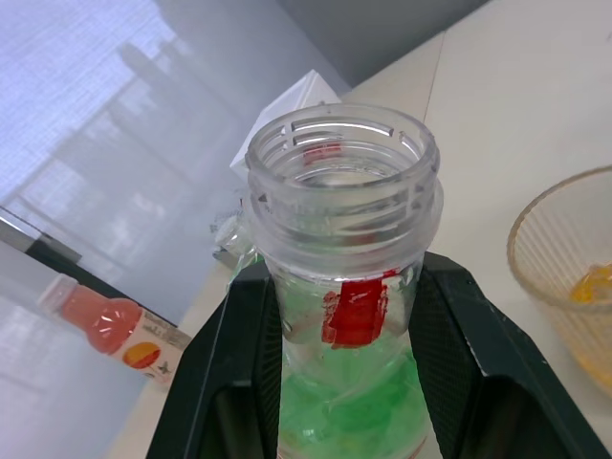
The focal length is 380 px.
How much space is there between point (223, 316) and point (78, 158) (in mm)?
732

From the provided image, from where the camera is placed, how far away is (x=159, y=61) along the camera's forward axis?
31.65 inches

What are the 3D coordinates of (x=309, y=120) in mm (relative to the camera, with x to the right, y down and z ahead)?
(1, -23, 81)

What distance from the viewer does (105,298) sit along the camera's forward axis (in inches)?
16.32

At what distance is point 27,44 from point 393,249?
2.757 ft

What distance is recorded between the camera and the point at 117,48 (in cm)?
75.5

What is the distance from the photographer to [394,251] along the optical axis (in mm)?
68

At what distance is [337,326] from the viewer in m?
0.077

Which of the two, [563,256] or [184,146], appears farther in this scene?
[184,146]

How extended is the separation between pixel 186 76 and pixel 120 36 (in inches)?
5.63

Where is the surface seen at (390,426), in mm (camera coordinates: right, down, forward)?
(23, 53, 102)

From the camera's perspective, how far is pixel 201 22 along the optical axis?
87.4 centimetres

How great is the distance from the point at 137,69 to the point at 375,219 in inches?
33.79

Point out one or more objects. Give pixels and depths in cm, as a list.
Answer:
- juice bottle (344, 288): 7.1 cm

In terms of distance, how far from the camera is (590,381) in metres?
0.197

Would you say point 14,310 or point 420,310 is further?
point 14,310

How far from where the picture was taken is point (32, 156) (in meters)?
0.632

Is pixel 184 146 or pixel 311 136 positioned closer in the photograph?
pixel 311 136
